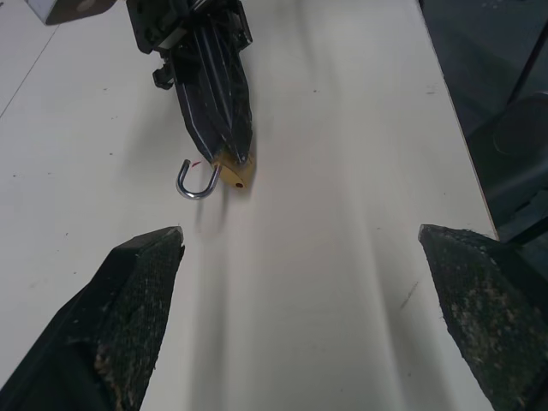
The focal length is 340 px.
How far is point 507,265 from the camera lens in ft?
0.227

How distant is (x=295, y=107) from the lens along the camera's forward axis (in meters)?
0.224

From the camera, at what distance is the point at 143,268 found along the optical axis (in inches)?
2.93

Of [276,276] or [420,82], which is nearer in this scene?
[276,276]

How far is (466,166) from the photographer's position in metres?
0.177

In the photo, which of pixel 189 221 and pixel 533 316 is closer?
pixel 533 316

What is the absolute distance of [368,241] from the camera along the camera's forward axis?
0.552ft

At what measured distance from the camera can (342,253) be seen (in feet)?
0.553

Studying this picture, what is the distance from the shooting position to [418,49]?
0.225 m

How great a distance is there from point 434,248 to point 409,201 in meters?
0.088

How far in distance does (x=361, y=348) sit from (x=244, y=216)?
0.300ft

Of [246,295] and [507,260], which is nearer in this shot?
[507,260]

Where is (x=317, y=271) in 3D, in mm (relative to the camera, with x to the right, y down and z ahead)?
(21, 32, 167)

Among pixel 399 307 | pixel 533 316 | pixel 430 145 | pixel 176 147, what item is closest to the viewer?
pixel 533 316

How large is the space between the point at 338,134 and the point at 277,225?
0.068 metres

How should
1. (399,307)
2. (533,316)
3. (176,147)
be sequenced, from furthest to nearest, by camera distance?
(176,147)
(399,307)
(533,316)

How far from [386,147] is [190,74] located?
11.4cm

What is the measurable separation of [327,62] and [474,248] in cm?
19.7

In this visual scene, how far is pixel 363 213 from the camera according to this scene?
0.176 m

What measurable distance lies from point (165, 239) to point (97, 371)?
0.124 ft

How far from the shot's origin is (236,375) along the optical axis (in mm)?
152

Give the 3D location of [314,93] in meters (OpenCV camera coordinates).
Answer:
(0.027, -0.076, 0.226)

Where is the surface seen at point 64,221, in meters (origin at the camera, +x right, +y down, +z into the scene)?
(-0.139, 0.010, 0.222)
